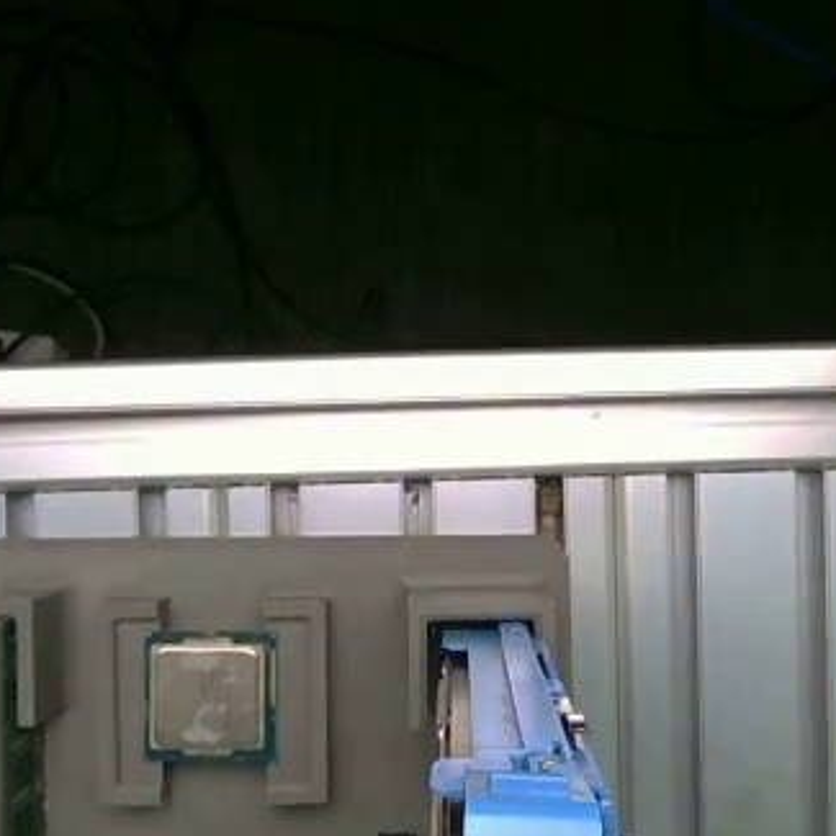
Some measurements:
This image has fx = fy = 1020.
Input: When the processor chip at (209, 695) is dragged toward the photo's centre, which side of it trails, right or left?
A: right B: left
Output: B
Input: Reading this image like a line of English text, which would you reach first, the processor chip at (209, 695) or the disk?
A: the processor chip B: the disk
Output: A
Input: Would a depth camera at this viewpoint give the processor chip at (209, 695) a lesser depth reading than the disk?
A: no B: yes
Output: A
